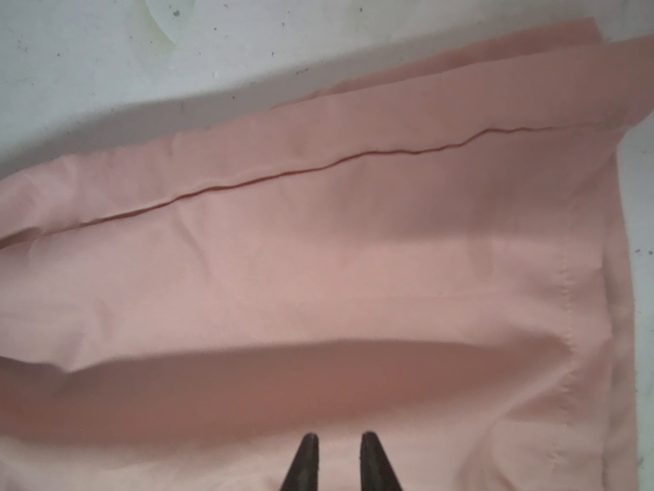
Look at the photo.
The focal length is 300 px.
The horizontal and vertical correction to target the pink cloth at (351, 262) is 0.9 cm to the right and 2.1 cm up.
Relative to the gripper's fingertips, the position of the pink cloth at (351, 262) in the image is higher.
